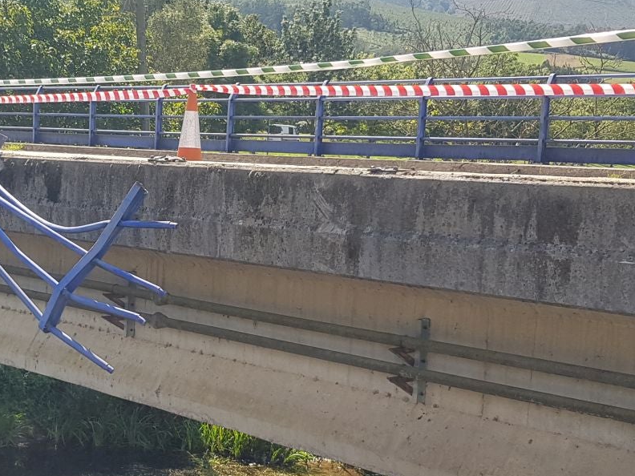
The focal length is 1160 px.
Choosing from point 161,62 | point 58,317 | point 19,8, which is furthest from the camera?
point 161,62

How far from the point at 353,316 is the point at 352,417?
0.67m

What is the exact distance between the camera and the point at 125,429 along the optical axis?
21045 mm

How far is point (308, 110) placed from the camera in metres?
28.2

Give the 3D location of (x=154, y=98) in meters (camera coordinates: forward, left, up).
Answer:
(11.00, 1.54, 1.32)

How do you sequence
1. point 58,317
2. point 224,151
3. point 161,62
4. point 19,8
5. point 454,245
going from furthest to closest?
point 161,62 → point 19,8 → point 224,151 → point 58,317 → point 454,245

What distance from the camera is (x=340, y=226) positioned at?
717cm

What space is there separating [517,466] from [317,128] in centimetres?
440

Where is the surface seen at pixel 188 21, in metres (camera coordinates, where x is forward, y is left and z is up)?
(51.25, 5.65, 9.41)

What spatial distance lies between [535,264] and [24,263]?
4.09 m

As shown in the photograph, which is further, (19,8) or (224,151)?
(19,8)

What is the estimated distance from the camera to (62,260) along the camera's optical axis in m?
10.1

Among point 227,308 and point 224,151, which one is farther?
point 224,151

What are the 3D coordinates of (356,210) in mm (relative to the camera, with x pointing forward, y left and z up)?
(7079, -225, 161)

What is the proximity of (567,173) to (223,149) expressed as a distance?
4650 mm

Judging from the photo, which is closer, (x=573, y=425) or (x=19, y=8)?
(x=573, y=425)

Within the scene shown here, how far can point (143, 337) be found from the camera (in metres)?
9.02

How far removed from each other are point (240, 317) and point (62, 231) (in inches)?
61.3

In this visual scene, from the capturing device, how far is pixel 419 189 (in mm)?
6768

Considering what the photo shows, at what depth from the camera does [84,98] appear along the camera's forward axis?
11.2 meters

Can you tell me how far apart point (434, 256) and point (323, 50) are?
45.4 metres

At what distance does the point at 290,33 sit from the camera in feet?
175

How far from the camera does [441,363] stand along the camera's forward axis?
23.9ft
